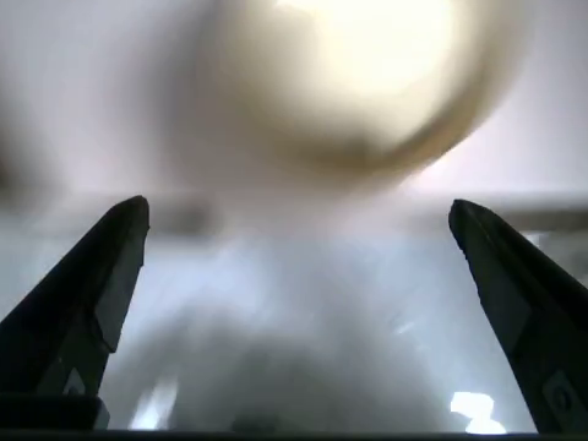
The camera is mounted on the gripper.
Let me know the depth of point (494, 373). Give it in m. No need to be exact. Approximately 0.57 m.
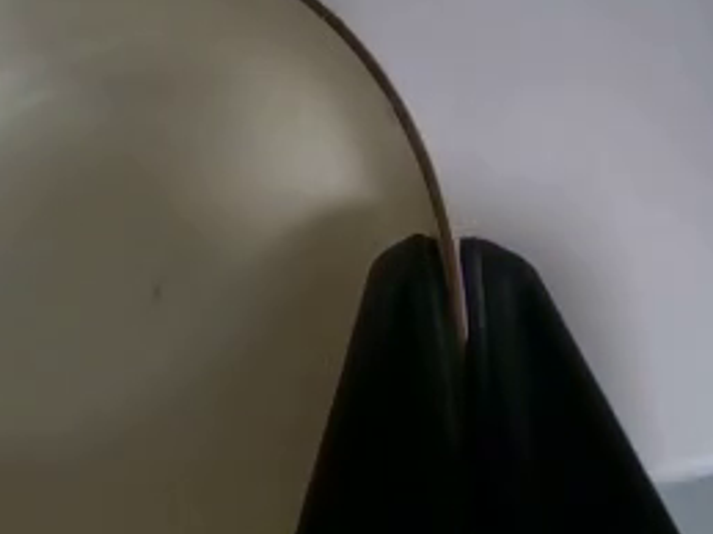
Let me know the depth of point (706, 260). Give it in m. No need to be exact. Approximately 0.15 m.
